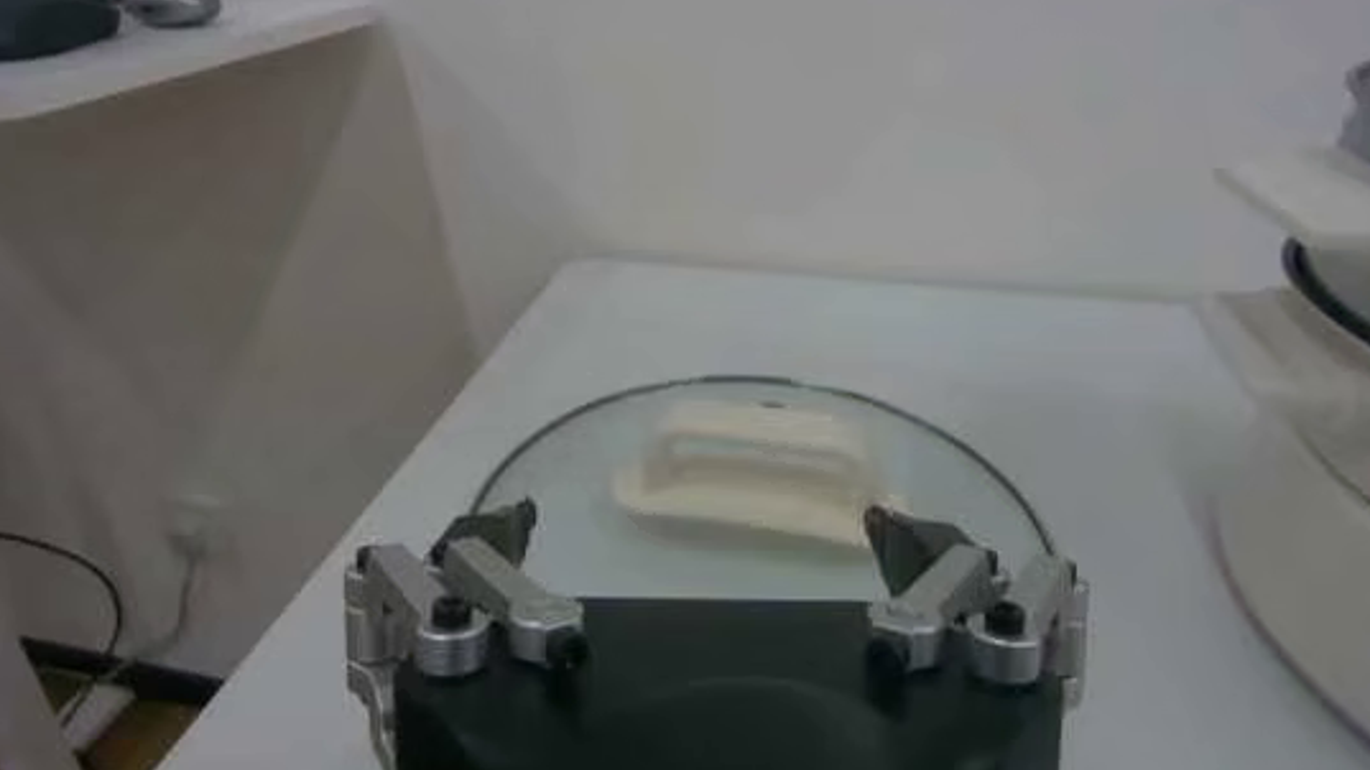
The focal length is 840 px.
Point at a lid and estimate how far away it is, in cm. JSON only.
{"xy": [659, 439], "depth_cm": 39.1}
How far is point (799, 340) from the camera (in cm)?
58.6
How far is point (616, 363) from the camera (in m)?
0.57
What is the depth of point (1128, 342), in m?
0.57
